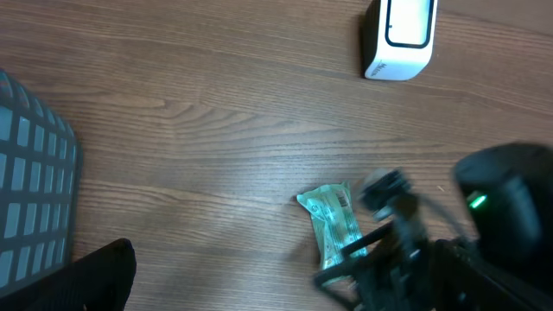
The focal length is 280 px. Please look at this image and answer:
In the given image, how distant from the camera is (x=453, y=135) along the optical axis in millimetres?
470

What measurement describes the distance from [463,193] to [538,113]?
48.5 cm

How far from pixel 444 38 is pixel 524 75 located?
0.171 m

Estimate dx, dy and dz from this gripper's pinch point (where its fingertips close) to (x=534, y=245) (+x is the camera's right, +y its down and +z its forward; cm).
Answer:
(15.3, 1.9, 6.9)

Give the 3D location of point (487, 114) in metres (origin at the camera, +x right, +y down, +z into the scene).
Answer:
(0.370, -0.074, 0.490)

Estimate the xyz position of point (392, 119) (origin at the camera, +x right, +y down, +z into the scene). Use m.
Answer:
(0.186, -0.060, 0.455)

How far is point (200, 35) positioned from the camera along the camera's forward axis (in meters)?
0.425

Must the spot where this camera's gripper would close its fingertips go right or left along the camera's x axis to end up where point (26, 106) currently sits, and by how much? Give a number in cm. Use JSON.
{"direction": "left", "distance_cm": 21.4}

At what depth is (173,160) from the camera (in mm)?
386

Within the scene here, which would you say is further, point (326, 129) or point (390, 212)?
point (326, 129)

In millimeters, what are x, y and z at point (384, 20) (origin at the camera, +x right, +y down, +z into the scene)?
(152, -194, 397)

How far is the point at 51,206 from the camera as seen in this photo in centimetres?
28.3

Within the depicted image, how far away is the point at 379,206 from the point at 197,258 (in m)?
0.249

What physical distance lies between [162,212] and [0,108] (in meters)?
0.206

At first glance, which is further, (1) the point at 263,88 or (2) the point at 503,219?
(1) the point at 263,88

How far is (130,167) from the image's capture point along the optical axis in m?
0.375

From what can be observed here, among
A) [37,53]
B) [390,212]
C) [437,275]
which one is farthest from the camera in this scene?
[37,53]

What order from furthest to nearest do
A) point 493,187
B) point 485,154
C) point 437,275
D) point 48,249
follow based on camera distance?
point 48,249, point 485,154, point 493,187, point 437,275

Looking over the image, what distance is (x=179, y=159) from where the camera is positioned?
38.7 centimetres

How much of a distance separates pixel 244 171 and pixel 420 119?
30.2 centimetres

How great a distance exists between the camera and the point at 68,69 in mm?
384

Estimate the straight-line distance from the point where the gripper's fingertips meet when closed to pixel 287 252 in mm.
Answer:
311

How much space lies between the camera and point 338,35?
18.34 inches

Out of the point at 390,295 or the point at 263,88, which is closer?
the point at 390,295

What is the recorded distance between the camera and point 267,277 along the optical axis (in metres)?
0.379

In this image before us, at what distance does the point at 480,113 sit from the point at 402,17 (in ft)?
0.767

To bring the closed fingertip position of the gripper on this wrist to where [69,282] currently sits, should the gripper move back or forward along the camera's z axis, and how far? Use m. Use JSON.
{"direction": "back", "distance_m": 0.029}
